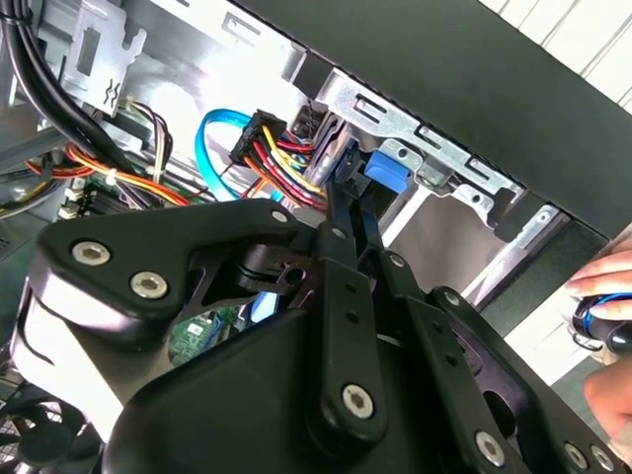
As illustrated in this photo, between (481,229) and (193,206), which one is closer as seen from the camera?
(193,206)

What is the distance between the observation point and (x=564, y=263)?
0.15 metres

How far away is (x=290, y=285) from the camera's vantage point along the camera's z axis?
0.12 m

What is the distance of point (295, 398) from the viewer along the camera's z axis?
6.7cm

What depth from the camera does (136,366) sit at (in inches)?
2.67

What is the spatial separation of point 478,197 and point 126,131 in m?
0.26

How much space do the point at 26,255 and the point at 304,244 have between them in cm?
31.6

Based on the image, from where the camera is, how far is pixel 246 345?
7.3cm

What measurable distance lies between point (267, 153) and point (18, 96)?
14.6 centimetres

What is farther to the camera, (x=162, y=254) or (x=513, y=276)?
(x=513, y=276)

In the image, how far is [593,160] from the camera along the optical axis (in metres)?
0.13

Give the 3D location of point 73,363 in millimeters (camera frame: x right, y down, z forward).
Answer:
(-43, 23, 68)

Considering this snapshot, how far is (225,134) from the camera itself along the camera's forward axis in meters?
0.30

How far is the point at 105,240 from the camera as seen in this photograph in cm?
7.4

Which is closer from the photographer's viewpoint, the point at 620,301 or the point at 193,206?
the point at 193,206

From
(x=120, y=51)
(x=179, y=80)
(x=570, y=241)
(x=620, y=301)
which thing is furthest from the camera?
(x=620, y=301)

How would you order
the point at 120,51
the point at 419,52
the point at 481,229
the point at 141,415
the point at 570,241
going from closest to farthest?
the point at 141,415
the point at 419,52
the point at 570,241
the point at 481,229
the point at 120,51

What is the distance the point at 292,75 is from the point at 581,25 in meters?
0.26

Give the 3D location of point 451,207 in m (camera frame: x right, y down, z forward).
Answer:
(0.088, -0.017, 0.252)

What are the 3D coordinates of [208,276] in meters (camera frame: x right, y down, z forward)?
(-0.027, 0.011, 0.098)

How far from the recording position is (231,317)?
14.24 inches

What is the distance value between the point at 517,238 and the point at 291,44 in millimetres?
110

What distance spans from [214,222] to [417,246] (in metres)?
0.21
